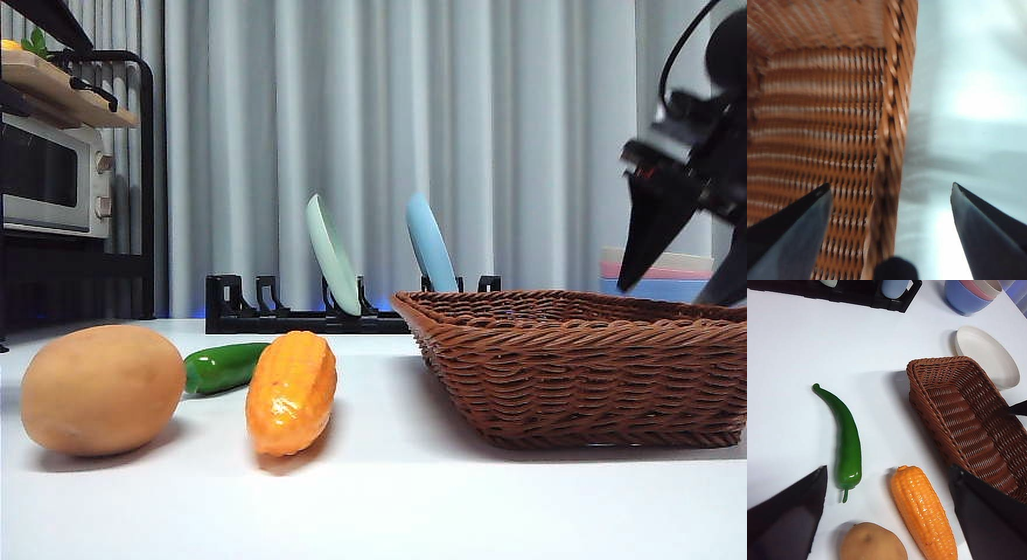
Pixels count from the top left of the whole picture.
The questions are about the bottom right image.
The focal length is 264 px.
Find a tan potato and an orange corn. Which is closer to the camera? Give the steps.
Tan potato: at (873, 543), depth: about 26.3 cm
Orange corn: at (924, 514), depth: about 31.9 cm
Compare the depths: 26.3 < 31.9
Closer: tan potato
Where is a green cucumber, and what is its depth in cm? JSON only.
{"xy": [850, 444], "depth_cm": 34.9}
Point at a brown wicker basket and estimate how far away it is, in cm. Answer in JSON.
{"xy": [977, 426], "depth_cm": 51.2}
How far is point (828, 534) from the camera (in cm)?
30.7
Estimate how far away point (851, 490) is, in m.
0.35
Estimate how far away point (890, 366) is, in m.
0.52
